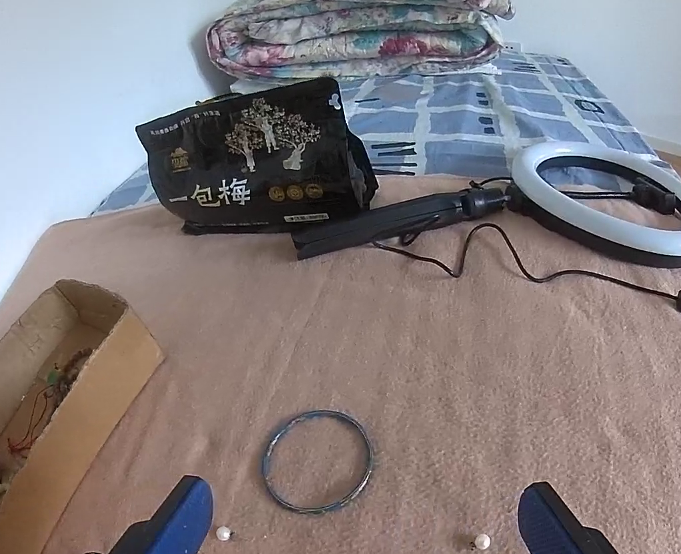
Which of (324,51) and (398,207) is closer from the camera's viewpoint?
(398,207)

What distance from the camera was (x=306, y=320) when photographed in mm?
327

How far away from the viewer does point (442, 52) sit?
2.864ft

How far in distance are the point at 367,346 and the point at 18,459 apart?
33.8 cm

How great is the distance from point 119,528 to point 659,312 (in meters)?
0.447

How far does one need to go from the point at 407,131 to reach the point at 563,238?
1.163 ft

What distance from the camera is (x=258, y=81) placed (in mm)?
1006

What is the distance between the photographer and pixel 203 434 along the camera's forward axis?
26.1cm

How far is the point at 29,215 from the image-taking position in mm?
565

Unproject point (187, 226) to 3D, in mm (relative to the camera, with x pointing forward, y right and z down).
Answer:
(483, -188, -68)

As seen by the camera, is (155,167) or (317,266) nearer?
(317,266)

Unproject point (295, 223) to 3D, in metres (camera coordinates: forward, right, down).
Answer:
(0.418, -0.046, -0.056)

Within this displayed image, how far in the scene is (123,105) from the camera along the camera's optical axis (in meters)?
0.755

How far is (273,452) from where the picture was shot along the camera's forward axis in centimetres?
24.2

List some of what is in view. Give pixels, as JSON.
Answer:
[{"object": "dark bangle", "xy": [319, 460]}]

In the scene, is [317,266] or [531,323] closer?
[531,323]

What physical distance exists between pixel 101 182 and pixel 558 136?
0.838 m

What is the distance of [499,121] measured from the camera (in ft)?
2.089
